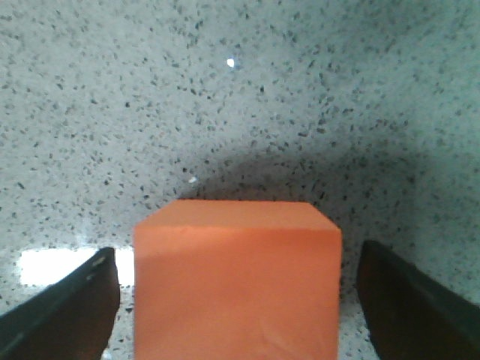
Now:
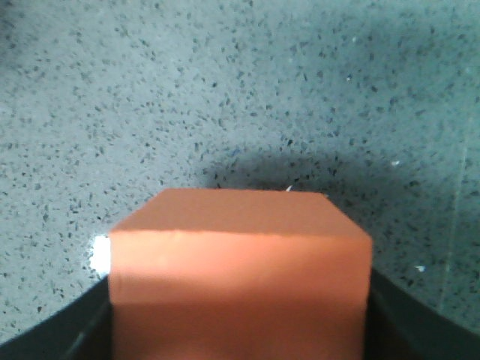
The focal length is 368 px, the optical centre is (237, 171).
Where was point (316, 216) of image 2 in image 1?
moved
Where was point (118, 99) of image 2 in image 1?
out of view
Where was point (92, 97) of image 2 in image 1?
out of view
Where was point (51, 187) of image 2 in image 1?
out of view
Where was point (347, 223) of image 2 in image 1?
moved
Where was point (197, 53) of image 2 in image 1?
out of view
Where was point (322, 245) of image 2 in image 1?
moved
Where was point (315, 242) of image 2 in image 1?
moved
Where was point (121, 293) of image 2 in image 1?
moved
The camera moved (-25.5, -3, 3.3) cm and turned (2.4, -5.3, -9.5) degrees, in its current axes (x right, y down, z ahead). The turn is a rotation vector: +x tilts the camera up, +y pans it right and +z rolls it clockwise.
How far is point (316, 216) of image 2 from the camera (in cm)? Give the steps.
In image 1: it moved, so can't triangulate
Estimated depth ~ 9.8 cm
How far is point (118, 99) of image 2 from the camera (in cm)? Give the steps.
In image 1: out of view, so can't triangulate
Estimated depth ~ 17.1 cm
